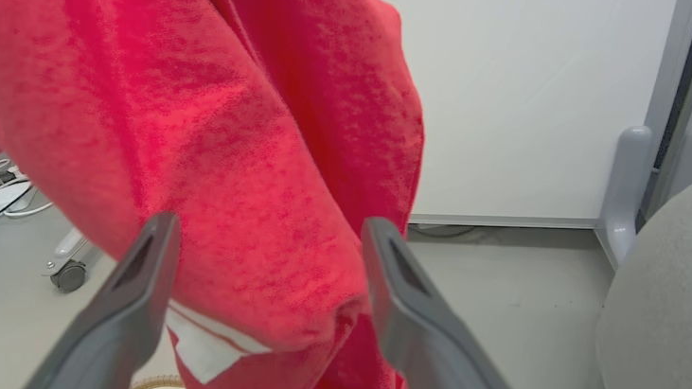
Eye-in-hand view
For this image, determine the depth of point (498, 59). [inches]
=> about 26.5 in
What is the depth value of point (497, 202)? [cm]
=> about 80.4 cm
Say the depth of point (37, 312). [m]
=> about 0.791 m
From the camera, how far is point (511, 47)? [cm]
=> about 66.3 cm
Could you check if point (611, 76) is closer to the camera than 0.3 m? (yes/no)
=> no
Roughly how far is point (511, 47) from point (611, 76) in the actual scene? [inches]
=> about 5.4 in
